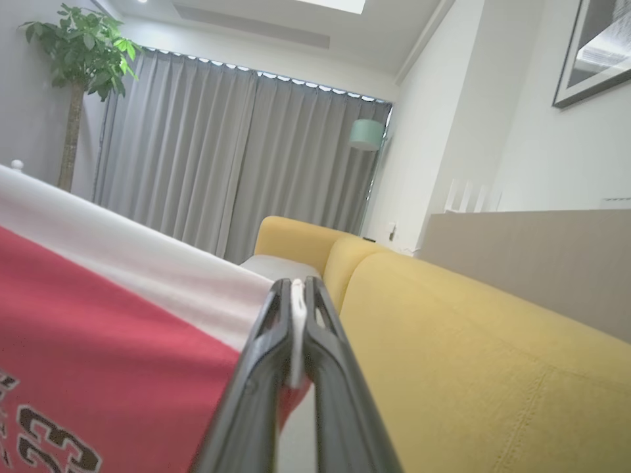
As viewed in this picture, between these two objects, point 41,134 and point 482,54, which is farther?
point 41,134

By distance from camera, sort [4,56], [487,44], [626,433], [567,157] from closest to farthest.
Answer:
[626,433] < [567,157] < [487,44] < [4,56]

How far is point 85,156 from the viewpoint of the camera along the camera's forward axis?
10.647 feet

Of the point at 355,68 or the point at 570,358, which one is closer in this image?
the point at 570,358

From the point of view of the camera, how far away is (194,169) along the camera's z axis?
11.367 feet

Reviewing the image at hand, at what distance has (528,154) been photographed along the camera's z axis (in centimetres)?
141.3

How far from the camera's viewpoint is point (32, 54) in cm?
244.4

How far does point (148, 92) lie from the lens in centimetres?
343.6

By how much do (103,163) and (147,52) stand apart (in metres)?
1.259

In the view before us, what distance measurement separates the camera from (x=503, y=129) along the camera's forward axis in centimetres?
160.5

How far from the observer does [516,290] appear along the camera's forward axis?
862 millimetres

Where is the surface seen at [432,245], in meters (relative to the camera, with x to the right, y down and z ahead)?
(0.528, 0.043, 1.499)

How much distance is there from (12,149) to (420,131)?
121.75 inches

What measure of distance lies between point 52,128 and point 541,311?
146.27 inches

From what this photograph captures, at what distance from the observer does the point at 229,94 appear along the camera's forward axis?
3.457 m

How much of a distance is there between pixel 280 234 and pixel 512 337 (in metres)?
2.340

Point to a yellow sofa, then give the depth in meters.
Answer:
(497,368), 0.381 meters

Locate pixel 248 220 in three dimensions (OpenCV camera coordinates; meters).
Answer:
(-0.735, -0.173, 3.510)
